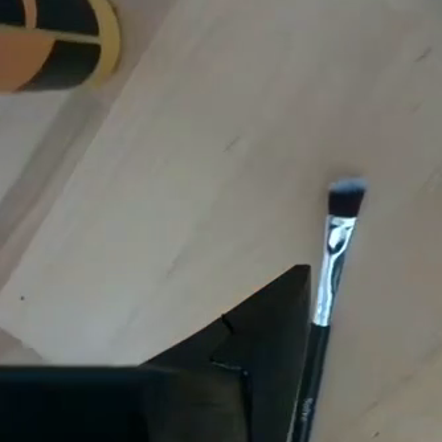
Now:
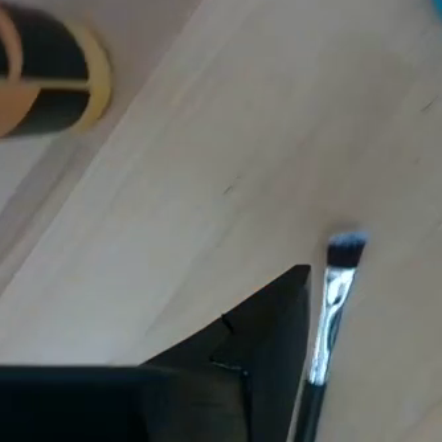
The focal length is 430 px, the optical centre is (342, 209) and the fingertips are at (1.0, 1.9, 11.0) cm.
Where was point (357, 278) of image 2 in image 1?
[358, 225]
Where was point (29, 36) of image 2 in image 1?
out of view
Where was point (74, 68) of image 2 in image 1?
[85, 23]
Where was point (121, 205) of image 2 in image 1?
[132, 161]
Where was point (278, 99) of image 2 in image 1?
[278, 54]
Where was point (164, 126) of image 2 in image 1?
[171, 82]
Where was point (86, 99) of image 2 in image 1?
[97, 54]
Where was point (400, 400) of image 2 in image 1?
[401, 341]
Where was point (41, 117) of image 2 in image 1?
[56, 71]
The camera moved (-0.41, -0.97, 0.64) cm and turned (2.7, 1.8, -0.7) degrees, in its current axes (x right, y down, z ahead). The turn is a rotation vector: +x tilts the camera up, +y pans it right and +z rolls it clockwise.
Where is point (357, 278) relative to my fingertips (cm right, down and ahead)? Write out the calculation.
Same point in image 1: (358, 225)
Lens distortion: small
With the camera's turn undone = (358, 225) rotated by (-2.7, -1.8, 0.7) degrees = (344, 245)
Shift in y = 245 - 278 = -33 px
Pixels from centre = 245 - 209 = 36 px
Depth = (focal length * move down - pixels from centre * move ahead) / shift = (430 * (-0.97) - 36 * 0.64) / (-33) = (-417.1 - 23.04) / (-33) = -440.14 / (-33) = 13.3 cm
Right of the camera = (x - centre x) * depth / focal length = (357 - 342) * 13.3 / 430 = 0.5 cm
Down from the camera = (y - centre y) * depth / focal length = (278 - 209) * 13.3 / 430 = 2.1 cm
From the fingertips = (right, down, depth) - fingertips = (0.5, 2.1, 13.3) - (1.0, 1.9, 11.0) = (-0.5, 0.2, 2.3) cm
If I closed now, would that point be between the fingertips? no
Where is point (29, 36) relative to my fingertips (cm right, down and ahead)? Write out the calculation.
Same point in image 1: out of view, so can't triangulate
Depth by eye: about 9.5 cm
Right of the camera = (x - centre x) * depth / focal length = (29 - 342) * 9.5 / 430 = -6.9 cm
Down from the camera = (y - centre y) * depth / focal length = (36 - 209) * 9.5 / 430 = -3.8 cm
From the fingertips = (right, down, depth) - fingertips = (-6.9, -3.8, 9.5) - (1.0, 1.9, 11.0) = (-7.9, -5.7, -1.5) cm
If I closed now, would that point be between the fingertips? no
